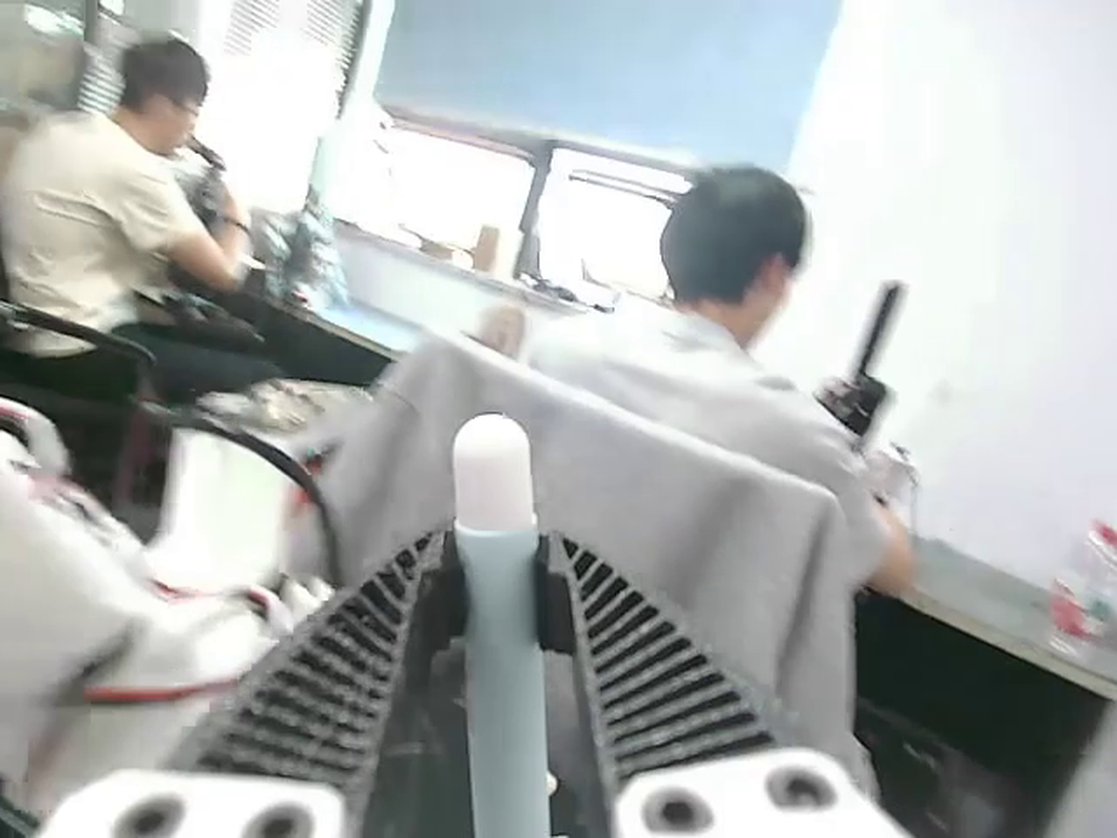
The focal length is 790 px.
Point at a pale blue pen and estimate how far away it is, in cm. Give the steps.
Position in the image: (501, 700)
Edge pixels: (466, 629), (534, 626)
Size in the image = √((534 − 466)² + (629 − 626)²) = 68 px
Physical size ≈ 1.1 cm
Distance from the camera = focal length × physical size / size in the image = 790 × 1.1 / 68 = 12.8 cm
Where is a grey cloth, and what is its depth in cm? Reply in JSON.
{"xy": [664, 473], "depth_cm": 76.1}
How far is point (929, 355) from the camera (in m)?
2.22
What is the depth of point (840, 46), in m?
2.40
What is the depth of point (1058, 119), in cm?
207.1
